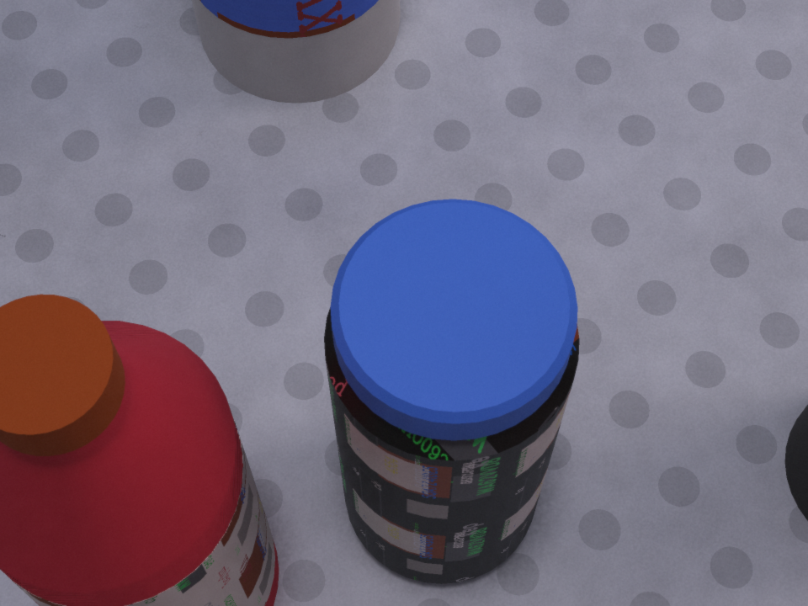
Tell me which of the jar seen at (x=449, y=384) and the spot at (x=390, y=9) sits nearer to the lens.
The jar seen at (x=449, y=384) is nearer.
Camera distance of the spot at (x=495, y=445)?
About 31.5cm from the camera.
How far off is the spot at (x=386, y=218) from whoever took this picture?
About 32.1cm from the camera.
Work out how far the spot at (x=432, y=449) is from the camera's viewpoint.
Roughly 31.5cm from the viewpoint.
